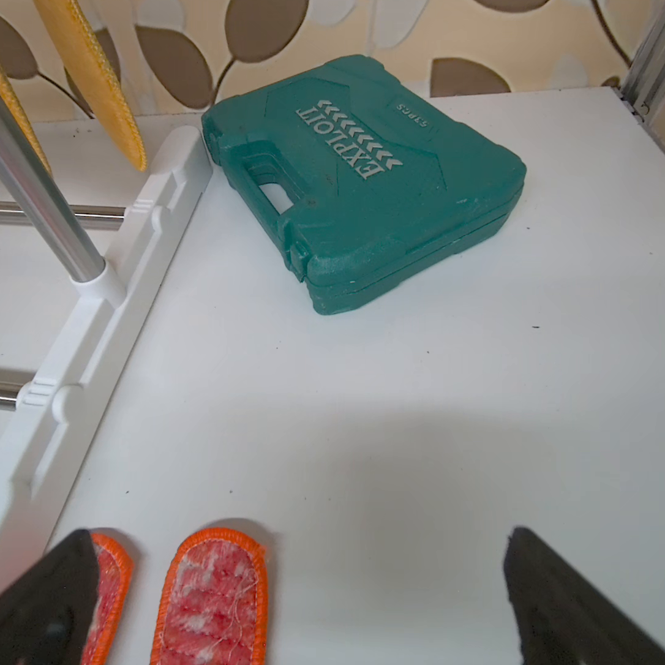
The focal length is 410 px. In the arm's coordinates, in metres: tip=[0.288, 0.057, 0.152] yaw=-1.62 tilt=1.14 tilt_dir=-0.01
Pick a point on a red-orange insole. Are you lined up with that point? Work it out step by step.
Red-orange insole: pixel (210, 624)
Spot straight below the gripper: (322, 622)
Offset right in the image: about -0.055 m
Offset up in the image: about -0.001 m
Image right, in the arm's axes = (cos(yaw), sin(yaw)) = (cos(-1.62), sin(-1.62)) = (-0.049, -0.999)
Image up, in the arm's axes = (-sin(yaw), cos(yaw)) = (0.999, -0.049)
Move = offset right * image right + offset up * image up = -0.055 * (-0.049, -0.999) + (-0.001) * (0.999, -0.049) = (0.002, 0.055) m
Target = tip + move = (0.288, 0.057) + (0.002, 0.055) = (0.290, 0.112) m
Distance to move = sqrt(0.002^2 + 0.055^2) = 0.055 m
Lined up (within 0.02 m)? 0.055 >= 0.02, so no
